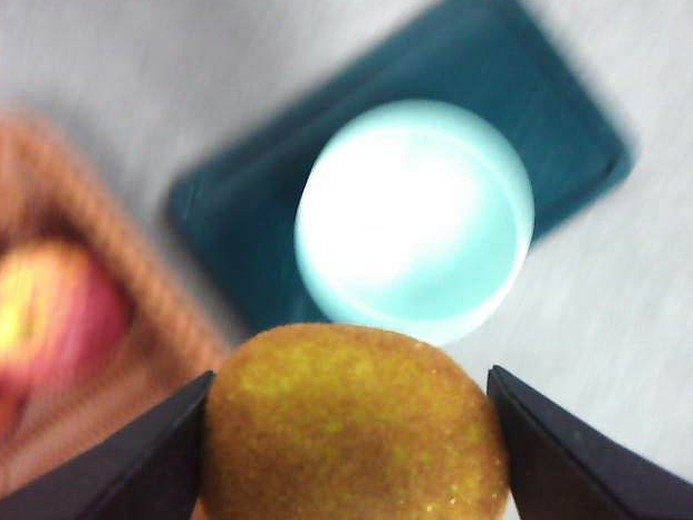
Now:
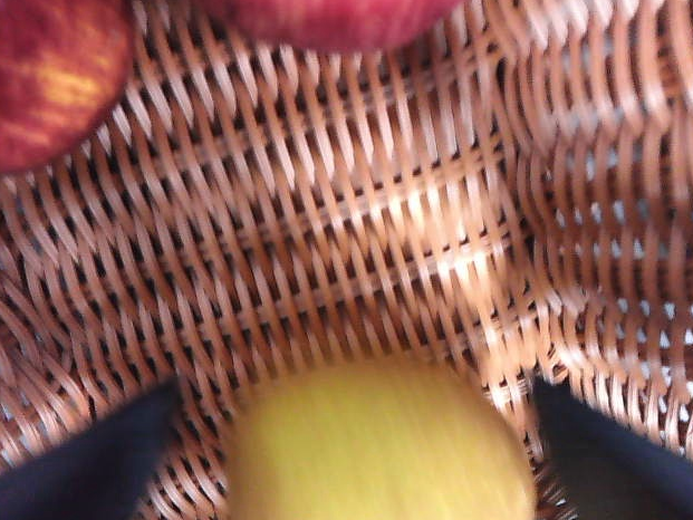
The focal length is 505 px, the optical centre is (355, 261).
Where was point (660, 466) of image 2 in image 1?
on the gripper
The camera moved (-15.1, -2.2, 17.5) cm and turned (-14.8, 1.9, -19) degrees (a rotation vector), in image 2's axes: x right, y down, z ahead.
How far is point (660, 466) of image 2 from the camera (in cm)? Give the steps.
In image 1: it moves with the camera, so can't triangulate
Depth ≈ 7.8 cm
